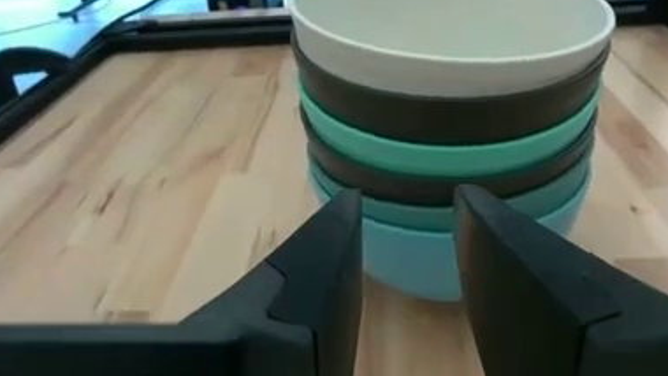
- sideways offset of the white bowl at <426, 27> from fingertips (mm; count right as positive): 32
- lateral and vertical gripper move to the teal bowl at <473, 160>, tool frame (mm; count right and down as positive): [38, 40]
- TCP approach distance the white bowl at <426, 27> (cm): 23.3
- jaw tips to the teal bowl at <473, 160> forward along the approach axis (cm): 11.0
